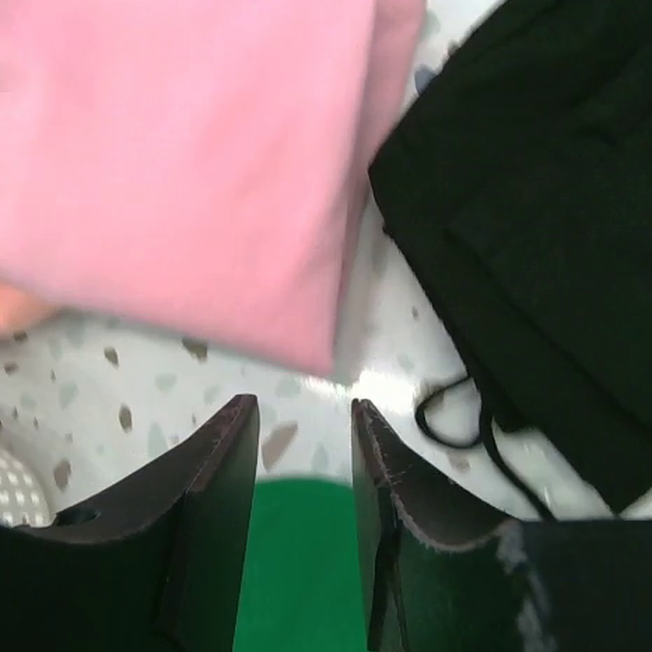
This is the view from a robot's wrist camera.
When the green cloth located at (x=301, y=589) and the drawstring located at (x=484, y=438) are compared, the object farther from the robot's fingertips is the green cloth.
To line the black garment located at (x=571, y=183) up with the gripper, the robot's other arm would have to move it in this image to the left.
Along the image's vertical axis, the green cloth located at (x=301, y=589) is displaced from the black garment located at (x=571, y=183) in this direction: down.
